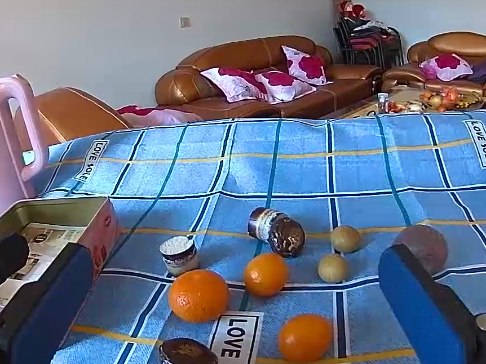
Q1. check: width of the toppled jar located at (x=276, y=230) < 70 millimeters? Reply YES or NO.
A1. YES

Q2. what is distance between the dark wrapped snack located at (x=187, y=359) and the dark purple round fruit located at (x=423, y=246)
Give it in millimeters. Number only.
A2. 192

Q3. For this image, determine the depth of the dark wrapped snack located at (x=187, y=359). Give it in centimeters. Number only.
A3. 18.6

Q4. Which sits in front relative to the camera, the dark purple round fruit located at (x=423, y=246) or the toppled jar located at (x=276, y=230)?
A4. dark purple round fruit

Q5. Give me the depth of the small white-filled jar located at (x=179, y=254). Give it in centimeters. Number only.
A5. 29.5

